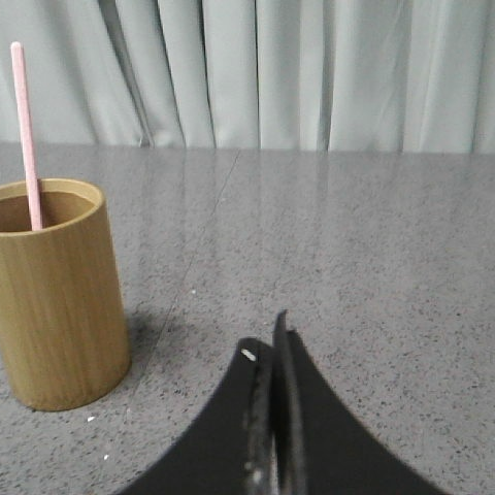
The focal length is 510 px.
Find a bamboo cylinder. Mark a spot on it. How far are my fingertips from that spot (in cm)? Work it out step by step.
Where the fingertips would meet: pixel (273, 375), depth ≈ 11.7 cm
Bamboo cylinder: pixel (48, 292), depth ≈ 28.8 cm
Forward = object depth − fingertip depth = 28.8 − 11.7 = 17.1 cm
Right of the fingertips ≈ -12.2 cm
Down from the fingertips ≈ 0.0 cm
Straight-line distance = √(forward² + right² + down²) = √(17.1² + (-12.2)² + 0.0²) = 21.0 cm
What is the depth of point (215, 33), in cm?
72.4
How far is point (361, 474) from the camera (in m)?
0.06
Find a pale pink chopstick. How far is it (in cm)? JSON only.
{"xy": [25, 135], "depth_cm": 33.0}
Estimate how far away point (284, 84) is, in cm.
75.1
